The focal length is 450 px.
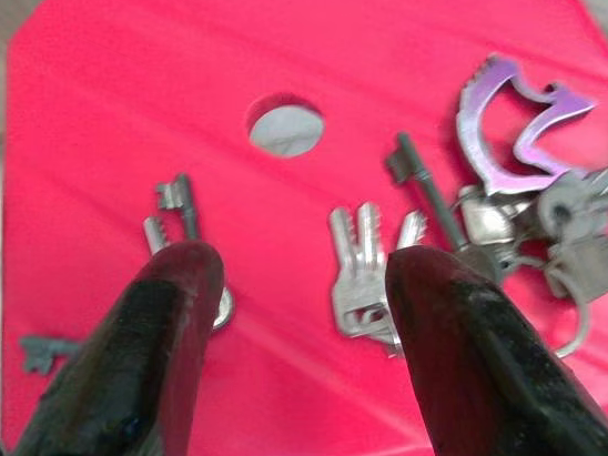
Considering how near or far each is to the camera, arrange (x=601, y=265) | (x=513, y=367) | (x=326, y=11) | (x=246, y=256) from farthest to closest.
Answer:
(x=326, y=11) > (x=246, y=256) > (x=601, y=265) > (x=513, y=367)

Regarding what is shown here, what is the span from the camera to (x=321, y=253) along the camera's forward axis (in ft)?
0.522

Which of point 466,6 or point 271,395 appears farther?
point 466,6

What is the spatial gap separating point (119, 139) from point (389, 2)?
5.05 inches

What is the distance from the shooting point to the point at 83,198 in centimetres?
18.2

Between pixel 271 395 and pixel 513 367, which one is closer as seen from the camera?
pixel 513 367

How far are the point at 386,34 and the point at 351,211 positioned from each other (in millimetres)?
78

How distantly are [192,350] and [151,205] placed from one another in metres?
0.118

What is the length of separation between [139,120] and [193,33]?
0.158ft

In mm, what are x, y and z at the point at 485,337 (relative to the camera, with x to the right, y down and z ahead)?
(26, 16, 64)

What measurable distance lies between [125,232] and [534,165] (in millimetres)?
152

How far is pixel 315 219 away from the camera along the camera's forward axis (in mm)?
163

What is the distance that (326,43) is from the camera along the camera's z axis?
18.8 cm

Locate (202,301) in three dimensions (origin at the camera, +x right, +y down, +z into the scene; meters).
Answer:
(-0.018, 0.013, 0.079)

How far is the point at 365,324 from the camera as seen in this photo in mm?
147

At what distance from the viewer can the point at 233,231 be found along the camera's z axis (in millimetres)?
167

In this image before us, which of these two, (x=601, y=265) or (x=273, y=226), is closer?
(x=601, y=265)

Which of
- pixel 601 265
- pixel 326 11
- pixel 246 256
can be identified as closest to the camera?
pixel 601 265

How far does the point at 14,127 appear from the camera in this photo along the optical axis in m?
0.203

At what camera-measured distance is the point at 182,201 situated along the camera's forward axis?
0.172 meters

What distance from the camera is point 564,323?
143 millimetres

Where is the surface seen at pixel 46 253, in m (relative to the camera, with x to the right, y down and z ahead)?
(-0.105, 0.010, 0.178)

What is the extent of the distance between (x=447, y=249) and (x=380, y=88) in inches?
2.65
